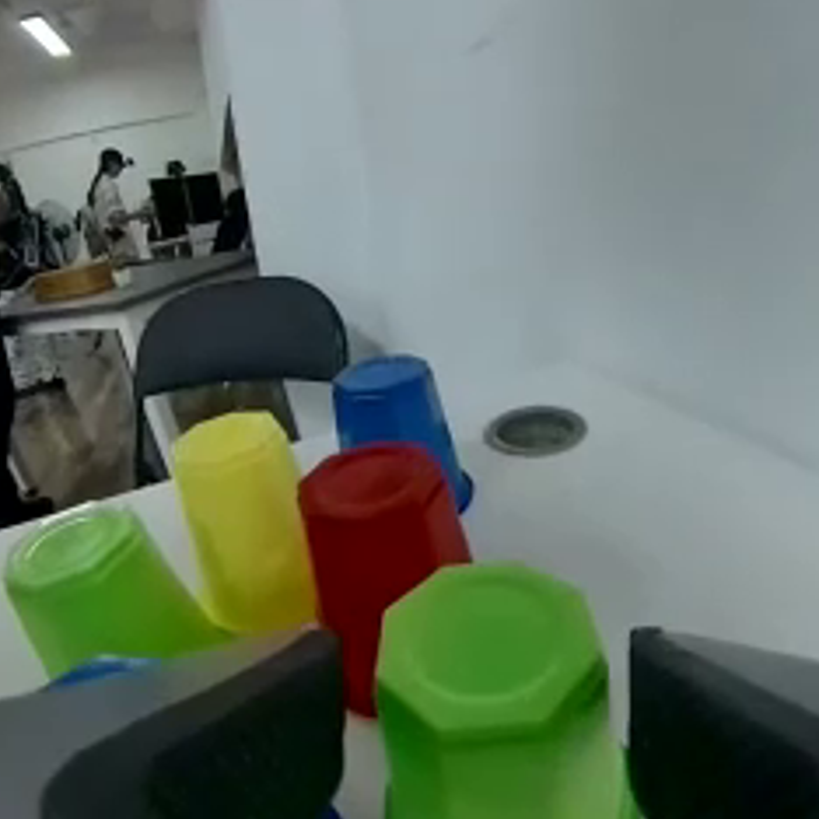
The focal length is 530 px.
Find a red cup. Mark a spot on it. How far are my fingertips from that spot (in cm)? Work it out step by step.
Where the fingertips would meet: pixel (449, 627), depth ~ 10.7 cm
Red cup: pixel (379, 512), depth ~ 14.8 cm
Forward = object depth - fingertip depth = 14.8 - 10.7 = 4.1 cm
Right of the fingertips ~ -2.3 cm
Down from the fingertips ~ -1.4 cm
Total distance = sqrt(forward**2 + right**2 + down**2) = sqrt(4.1**2 + (-2.3)**2 + (-1.4)**2) = 4.9 cm
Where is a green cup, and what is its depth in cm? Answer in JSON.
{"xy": [512, 817], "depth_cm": 8.5}
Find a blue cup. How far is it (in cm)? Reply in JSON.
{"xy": [386, 400], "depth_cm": 23.8}
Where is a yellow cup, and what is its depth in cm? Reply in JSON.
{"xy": [232, 470], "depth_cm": 19.4}
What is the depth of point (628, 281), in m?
0.367
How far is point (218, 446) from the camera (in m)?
0.201
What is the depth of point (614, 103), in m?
0.327
